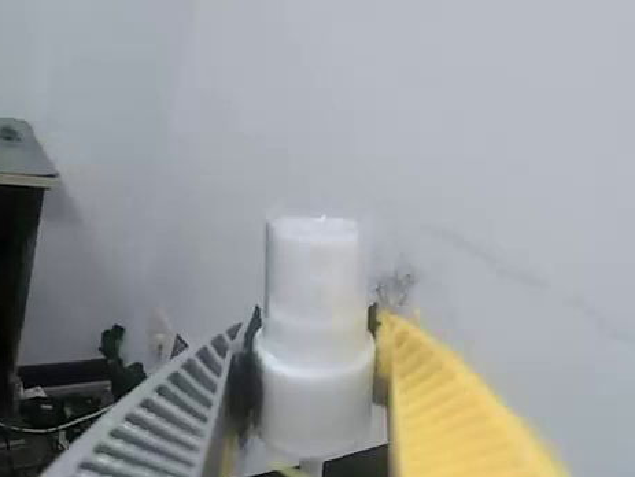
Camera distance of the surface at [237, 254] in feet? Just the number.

4.8

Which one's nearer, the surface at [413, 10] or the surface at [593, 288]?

surface at [593, 288]

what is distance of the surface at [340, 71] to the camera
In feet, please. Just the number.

4.0

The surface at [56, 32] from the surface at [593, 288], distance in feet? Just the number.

5.4

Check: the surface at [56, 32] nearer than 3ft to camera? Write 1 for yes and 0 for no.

0

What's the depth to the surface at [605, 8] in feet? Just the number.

2.6

